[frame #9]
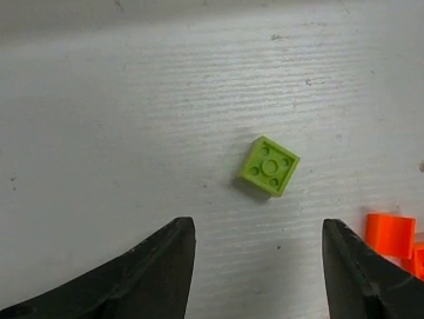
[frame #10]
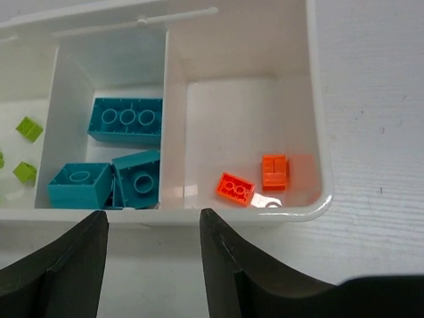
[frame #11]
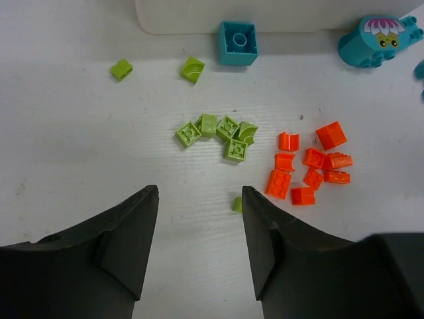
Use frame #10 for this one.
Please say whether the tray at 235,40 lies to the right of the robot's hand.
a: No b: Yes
b
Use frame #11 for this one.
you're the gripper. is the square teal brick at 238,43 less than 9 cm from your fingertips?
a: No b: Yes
a
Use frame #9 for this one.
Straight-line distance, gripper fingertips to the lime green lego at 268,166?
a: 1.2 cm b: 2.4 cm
b
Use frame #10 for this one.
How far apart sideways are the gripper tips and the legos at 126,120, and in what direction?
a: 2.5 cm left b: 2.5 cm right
a
